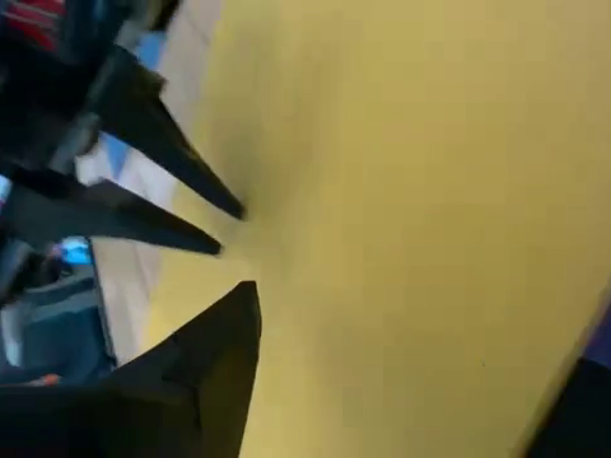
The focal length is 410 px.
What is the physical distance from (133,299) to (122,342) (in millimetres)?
43

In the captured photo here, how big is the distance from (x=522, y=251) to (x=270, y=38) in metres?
0.146

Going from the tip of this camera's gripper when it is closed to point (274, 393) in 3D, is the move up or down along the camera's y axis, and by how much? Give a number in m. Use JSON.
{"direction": "down", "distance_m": 0.049}

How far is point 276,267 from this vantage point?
17.7 centimetres

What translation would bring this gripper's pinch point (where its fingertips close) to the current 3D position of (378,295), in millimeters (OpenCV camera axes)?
(14, 2, 23)

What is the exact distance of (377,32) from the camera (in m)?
0.137

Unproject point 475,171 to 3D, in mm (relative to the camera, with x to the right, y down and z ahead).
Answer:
(44, -15, 108)

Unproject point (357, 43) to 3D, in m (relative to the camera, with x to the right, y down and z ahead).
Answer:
(0.018, -0.065, 0.144)

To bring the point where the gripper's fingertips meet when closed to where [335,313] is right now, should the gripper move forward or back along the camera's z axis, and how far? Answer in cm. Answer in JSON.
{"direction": "forward", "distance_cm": 3.7}

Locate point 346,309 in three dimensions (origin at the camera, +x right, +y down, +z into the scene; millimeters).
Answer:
(14, 28, 143)

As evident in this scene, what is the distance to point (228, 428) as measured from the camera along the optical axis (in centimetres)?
7.3

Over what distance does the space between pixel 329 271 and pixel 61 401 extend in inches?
4.78

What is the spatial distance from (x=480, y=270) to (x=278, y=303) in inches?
3.57

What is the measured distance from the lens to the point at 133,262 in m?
0.320

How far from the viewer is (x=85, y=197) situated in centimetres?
18.0

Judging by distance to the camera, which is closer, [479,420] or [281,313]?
[479,420]

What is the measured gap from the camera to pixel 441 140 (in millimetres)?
116

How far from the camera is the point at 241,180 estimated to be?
0.662ft

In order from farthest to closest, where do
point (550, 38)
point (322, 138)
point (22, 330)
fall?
1. point (22, 330)
2. point (322, 138)
3. point (550, 38)

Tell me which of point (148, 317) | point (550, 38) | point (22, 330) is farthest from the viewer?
point (22, 330)

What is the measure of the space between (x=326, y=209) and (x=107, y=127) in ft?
0.310

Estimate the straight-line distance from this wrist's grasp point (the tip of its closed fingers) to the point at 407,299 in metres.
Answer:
0.024

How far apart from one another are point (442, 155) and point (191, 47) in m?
0.198

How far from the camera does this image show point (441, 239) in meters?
0.115

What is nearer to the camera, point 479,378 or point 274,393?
point 479,378

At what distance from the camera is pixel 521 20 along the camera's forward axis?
0.101 meters

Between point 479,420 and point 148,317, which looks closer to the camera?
point 479,420
